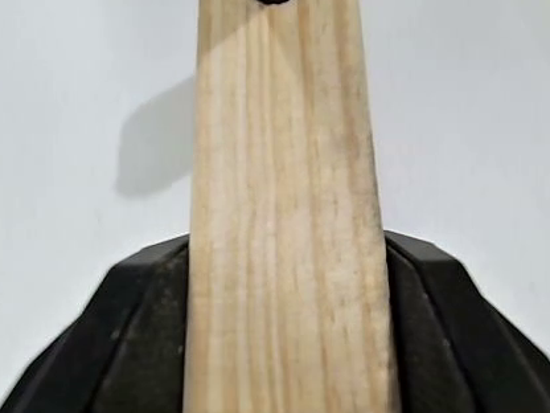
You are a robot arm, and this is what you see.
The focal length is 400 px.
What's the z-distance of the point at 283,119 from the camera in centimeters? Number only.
9.3
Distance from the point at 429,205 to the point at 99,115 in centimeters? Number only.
9.8
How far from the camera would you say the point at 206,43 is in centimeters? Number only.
10.3
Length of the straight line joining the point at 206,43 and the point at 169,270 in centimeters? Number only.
5.8
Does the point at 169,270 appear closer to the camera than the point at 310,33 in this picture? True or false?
True
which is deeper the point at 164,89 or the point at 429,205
point at 164,89
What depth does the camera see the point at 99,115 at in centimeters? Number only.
12.5
